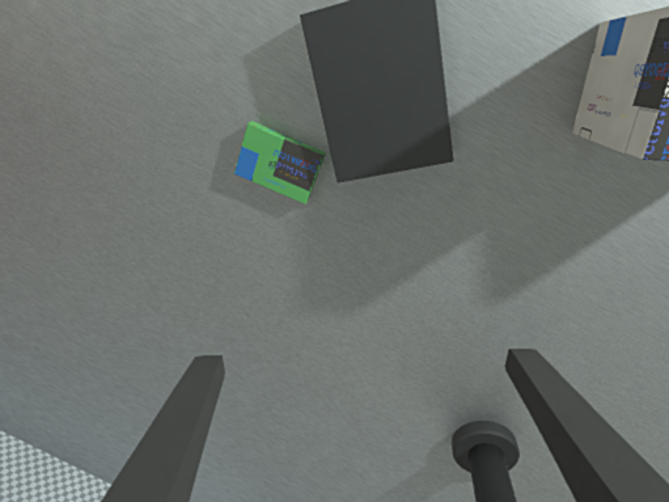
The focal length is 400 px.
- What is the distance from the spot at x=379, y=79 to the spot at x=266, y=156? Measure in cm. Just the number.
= 14.4
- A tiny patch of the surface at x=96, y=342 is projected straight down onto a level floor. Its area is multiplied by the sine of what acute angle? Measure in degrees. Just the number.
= 90
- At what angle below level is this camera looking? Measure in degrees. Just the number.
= 64
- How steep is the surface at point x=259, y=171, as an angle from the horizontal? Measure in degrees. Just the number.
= 0
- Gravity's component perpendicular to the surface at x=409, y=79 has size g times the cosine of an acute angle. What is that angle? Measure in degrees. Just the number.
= 0
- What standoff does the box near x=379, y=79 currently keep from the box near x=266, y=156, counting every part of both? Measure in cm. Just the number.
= 1.1
